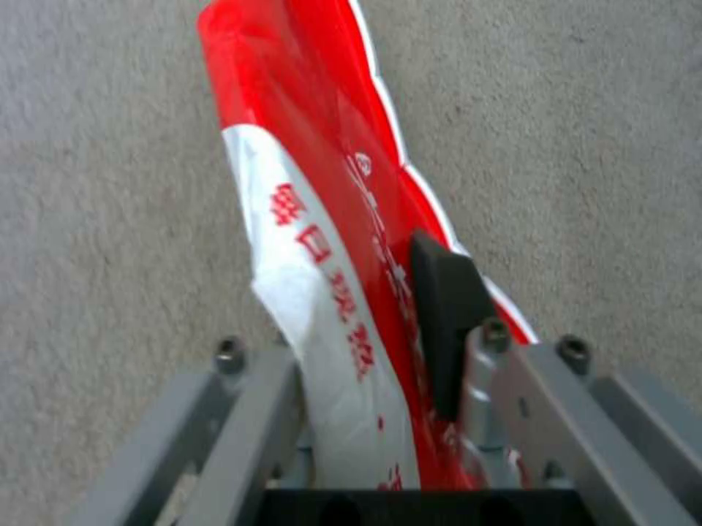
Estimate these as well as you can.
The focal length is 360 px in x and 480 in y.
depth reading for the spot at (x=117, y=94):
13 cm
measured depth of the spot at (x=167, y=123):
14 cm
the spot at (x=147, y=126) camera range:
13 cm
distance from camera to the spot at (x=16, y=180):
12 cm
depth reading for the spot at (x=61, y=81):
13 cm
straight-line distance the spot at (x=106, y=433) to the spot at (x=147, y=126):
8 cm
